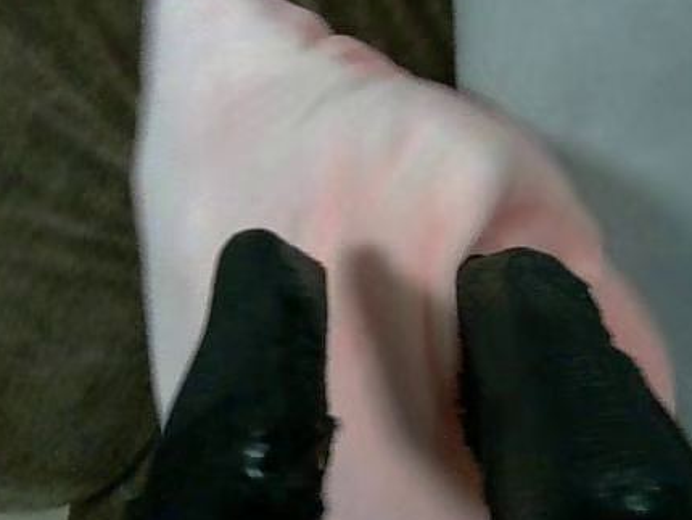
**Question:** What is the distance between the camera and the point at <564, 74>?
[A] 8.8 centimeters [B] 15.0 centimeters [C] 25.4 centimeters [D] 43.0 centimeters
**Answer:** C

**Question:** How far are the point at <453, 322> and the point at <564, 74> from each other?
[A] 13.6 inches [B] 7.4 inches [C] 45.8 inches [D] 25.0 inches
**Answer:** B

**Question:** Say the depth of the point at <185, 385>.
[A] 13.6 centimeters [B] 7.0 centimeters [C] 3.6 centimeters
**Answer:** B

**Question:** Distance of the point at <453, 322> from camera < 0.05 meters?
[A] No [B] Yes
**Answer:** A

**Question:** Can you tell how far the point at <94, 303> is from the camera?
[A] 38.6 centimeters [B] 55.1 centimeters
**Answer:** B

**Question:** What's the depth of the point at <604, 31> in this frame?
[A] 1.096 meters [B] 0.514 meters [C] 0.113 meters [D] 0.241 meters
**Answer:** D

